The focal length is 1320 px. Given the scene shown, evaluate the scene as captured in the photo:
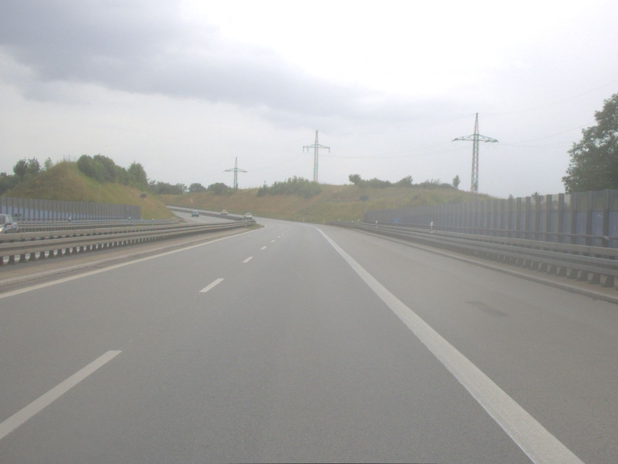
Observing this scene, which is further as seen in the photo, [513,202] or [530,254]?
[513,202]

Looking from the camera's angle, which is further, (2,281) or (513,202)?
(513,202)

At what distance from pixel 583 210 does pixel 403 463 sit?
3041 cm

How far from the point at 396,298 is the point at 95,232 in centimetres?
2213

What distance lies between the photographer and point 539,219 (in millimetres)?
45317

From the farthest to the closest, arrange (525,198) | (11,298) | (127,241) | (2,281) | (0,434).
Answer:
(127,241), (525,198), (2,281), (11,298), (0,434)

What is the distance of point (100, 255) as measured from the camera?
1676 inches

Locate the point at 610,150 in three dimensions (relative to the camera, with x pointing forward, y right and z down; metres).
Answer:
(47.33, 10.82, -2.91)

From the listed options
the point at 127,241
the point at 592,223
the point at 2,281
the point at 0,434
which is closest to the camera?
the point at 0,434

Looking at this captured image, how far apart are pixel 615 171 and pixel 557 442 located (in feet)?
119

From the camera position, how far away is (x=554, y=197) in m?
43.4

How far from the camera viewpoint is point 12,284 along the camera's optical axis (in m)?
28.2

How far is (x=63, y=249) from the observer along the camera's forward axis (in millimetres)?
39709

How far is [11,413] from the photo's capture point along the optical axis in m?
10.1

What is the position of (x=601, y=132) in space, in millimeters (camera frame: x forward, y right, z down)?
(48497, 10753, -3616)

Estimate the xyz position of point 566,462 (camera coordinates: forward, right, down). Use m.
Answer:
(8.21, 1.60, 1.42)

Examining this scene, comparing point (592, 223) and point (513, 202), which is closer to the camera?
point (592, 223)

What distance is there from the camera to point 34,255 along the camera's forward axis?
117 feet

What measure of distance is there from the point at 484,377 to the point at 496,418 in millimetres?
2454

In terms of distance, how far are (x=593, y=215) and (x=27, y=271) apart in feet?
51.4

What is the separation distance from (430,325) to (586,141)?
31163mm

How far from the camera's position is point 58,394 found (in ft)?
36.6

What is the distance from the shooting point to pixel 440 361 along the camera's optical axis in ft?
45.7
